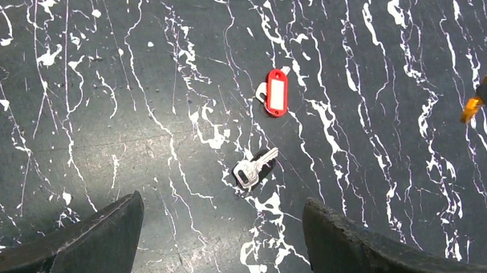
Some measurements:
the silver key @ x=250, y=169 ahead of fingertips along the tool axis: 105 mm
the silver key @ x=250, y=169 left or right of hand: right
